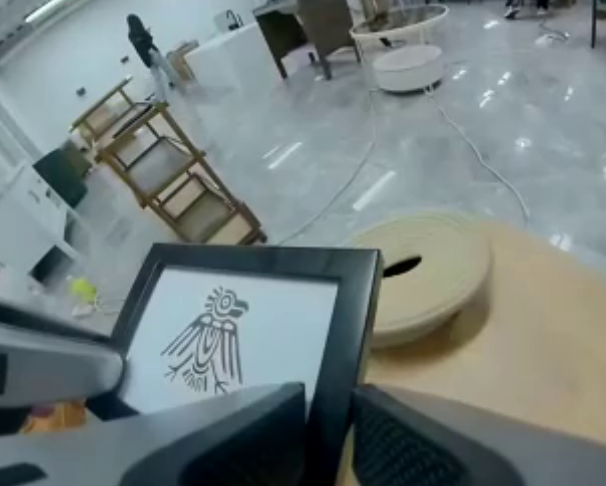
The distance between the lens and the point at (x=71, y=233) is 255.5 centimeters.
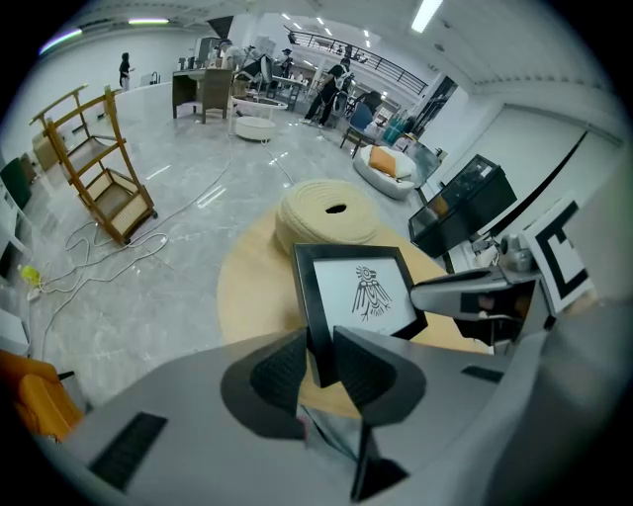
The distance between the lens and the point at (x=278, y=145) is 146.6 centimeters.
